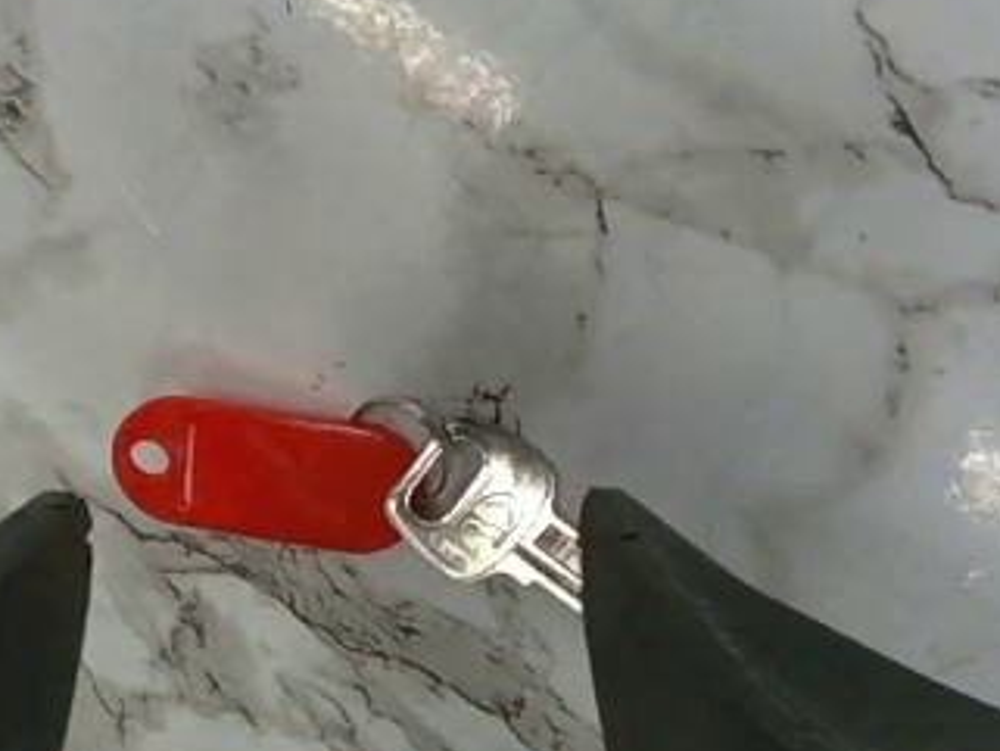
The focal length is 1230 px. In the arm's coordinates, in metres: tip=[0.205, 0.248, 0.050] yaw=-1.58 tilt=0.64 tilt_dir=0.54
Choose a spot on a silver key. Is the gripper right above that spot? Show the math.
Silver key: pixel (471, 503)
Spot straight below the gripper: (429, 410)
Gap right in the image ≈ 0.008 m
Gap up in the image ≈ -0.011 m
Image right, in the arm's axes = (cos(yaw), sin(yaw)) = (cos(-1.58), sin(-1.58)) = (-0.009, -1.000)
Image up, in the arm's axes = (-sin(yaw), cos(yaw)) = (1.000, -0.009)
Move = gap right * image right + gap up * image up = 0.008 * (-0.009, -1.000) + (-0.011) * (1.000, -0.009) = (-0.011, -0.008) m
New position = tip + move = (0.205, 0.248) + (-0.011, -0.008) = (0.194, 0.240) m
Length of the move = sqrt((-0.011)^2 + (-0.008)^2) = 0.014 m
Lined up (within 0.02 m)? 0.014 < 0.02, so yes
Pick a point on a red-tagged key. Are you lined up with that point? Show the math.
Red-tagged key: pixel (216, 465)
Spot straight below the gripper: (429, 410)
Gap right in the image ≈ -0.031 m
Gap up in the image ≈ -0.009 m
Image right, in the arm's axes = (cos(yaw), sin(yaw)) = (cos(-1.58), sin(-1.58)) = (-0.009, -1.000)
Image up, in the arm's axes = (-sin(yaw), cos(yaw)) = (1.000, -0.009)
Move = gap right * image right + gap up * image up = -0.031 * (-0.009, -1.000) + (-0.009) * (1.000, -0.009) = (-0.009, 0.031) m
New position = tip + move = (0.205, 0.248) + (-0.009, 0.031) = (0.196, 0.279) m
Length of the move = sqrt((-0.009)^2 + 0.031^2) = 0.032 m
Lined up (within 0.02 m)? 0.032 >= 0.02, so no
